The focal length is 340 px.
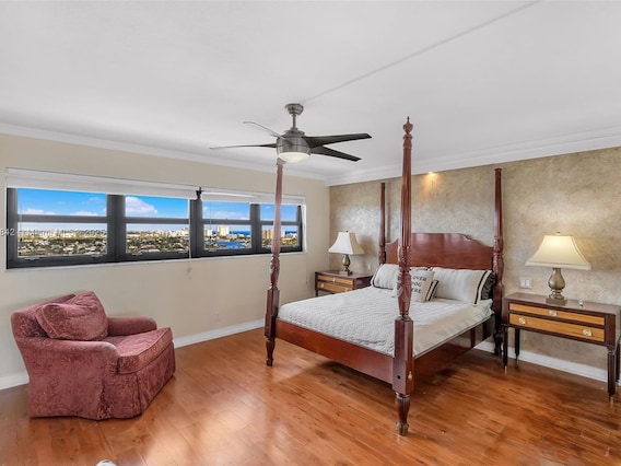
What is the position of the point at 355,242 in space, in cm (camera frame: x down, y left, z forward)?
(14, -70, 515)

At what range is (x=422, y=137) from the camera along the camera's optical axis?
3424mm

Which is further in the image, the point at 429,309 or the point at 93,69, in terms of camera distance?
the point at 429,309

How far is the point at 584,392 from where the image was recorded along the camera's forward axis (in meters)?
2.97

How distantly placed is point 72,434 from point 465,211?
172 inches

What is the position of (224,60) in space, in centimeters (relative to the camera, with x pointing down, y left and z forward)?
(-99, 49, 193)

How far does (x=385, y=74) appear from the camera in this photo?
2084 mm

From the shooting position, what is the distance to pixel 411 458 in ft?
6.96

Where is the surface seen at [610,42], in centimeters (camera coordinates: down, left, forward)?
(-98, -154, 170)

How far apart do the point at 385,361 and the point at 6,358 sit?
3.39m

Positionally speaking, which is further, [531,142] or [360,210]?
[360,210]

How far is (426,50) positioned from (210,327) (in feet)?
12.9

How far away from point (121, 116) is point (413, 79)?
94.0 inches

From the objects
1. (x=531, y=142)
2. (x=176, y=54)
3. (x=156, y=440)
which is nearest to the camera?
(x=176, y=54)

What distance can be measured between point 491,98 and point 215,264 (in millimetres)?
3581

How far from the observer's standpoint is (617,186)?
3148 millimetres

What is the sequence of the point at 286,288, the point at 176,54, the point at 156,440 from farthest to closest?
the point at 286,288
the point at 156,440
the point at 176,54

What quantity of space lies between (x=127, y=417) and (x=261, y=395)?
3.39ft

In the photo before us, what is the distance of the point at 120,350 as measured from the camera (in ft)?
9.12

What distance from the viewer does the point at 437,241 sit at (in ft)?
14.2

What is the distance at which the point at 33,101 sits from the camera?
254cm

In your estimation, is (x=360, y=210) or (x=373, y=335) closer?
(x=373, y=335)

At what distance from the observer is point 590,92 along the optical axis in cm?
231
